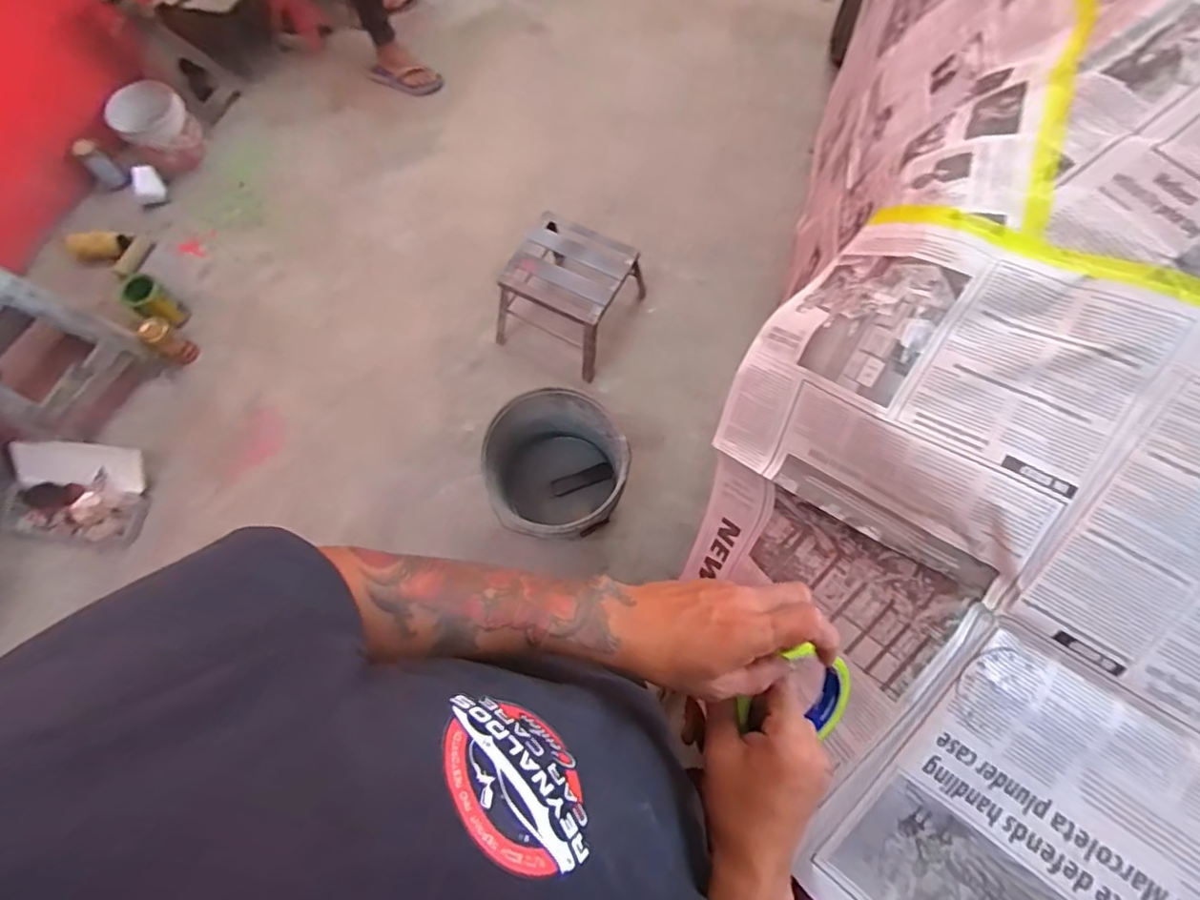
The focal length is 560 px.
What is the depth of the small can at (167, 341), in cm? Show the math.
Edges: (141, 322), (194, 361)
Real span ≈ 17.2 cm
Span in pixels = √((194 − 141)² + (361 − 322)²) = 66 px
Depth = focal length × real span / span in pixels = 560 × 17.2 / 66 = 145.9 cm
